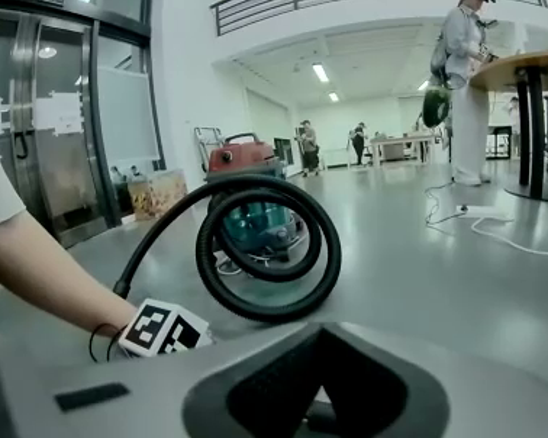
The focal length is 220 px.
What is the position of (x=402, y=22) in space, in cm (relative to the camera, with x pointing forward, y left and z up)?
(228.5, -181.6, 309.9)

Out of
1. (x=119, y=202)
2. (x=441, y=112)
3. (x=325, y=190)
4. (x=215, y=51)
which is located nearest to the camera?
(x=441, y=112)

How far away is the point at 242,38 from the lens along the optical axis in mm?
3222

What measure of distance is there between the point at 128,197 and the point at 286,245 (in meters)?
2.732

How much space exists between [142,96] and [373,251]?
355.7cm

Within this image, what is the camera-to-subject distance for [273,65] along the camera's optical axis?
171.10 inches

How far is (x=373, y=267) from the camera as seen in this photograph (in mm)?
578

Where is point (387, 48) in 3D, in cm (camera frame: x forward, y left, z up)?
(324.9, -208.6, 342.2)

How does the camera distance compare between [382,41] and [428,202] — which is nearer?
[428,202]

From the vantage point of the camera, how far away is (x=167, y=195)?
2605mm

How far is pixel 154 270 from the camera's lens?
0.924m

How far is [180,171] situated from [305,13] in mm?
3124

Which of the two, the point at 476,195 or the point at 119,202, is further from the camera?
the point at 119,202

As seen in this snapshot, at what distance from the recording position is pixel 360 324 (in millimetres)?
396

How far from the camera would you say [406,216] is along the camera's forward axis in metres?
0.901

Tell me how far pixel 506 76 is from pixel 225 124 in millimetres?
4166

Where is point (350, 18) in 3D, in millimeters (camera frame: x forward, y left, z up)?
(2489, -1005, 3111)

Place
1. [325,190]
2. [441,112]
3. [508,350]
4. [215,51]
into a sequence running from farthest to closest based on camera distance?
[215,51]
[325,190]
[441,112]
[508,350]

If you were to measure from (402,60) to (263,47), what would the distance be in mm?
3172

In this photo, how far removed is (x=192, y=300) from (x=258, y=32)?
418.3 centimetres

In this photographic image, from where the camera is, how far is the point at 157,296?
0.695 m

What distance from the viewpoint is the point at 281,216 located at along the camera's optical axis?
0.821 meters

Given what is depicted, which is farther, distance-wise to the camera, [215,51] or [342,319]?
[215,51]
